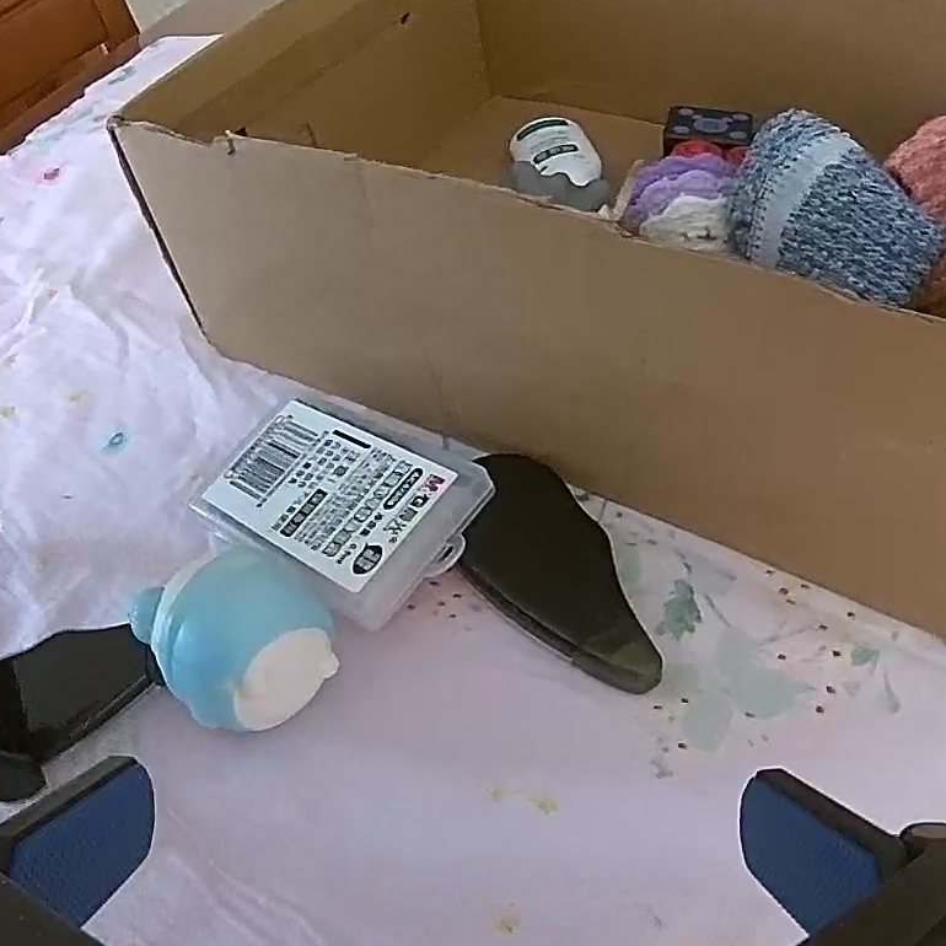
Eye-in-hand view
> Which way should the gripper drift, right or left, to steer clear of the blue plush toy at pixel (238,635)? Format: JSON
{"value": "right"}
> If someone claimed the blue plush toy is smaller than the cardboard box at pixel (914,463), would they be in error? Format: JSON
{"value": "no"}
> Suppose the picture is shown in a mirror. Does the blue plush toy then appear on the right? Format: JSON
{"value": "yes"}
